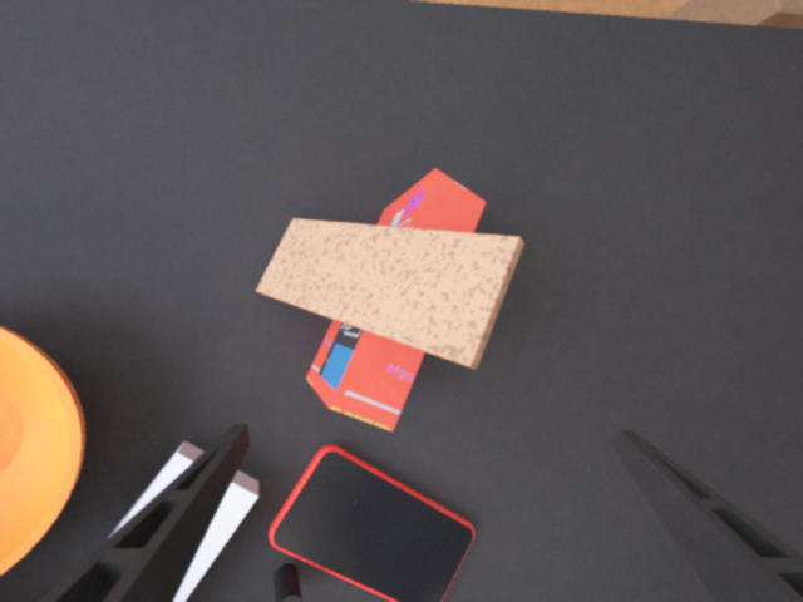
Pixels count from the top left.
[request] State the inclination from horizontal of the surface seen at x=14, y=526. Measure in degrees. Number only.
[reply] 49
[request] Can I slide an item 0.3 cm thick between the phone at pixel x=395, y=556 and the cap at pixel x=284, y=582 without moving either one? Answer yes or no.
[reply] yes
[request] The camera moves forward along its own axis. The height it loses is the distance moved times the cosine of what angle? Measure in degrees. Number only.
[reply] 22
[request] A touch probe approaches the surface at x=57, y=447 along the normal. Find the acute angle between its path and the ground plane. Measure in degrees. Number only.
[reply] 50
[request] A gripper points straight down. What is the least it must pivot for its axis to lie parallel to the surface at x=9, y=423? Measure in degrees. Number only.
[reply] 90
